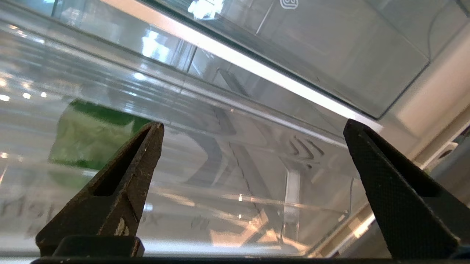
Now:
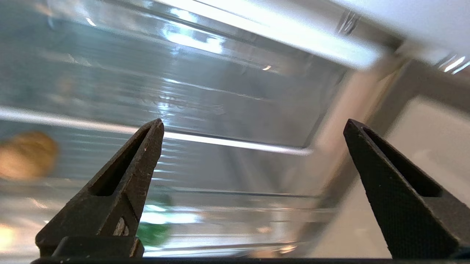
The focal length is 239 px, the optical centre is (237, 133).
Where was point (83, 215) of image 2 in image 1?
on the gripper
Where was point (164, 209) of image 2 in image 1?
hidden
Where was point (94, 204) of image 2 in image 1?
on the gripper
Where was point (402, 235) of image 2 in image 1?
on the gripper
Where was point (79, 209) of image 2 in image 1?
on the gripper
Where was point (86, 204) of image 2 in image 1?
on the gripper
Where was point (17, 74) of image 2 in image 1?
out of view
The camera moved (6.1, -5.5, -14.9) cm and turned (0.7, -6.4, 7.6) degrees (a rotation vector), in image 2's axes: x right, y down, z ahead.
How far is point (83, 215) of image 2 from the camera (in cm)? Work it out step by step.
In image 1: it moves with the camera, so can't triangulate
Depth: about 6.7 cm
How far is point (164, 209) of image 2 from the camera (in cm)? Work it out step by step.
In image 1: hidden, so can't triangulate
Depth: about 37.4 cm
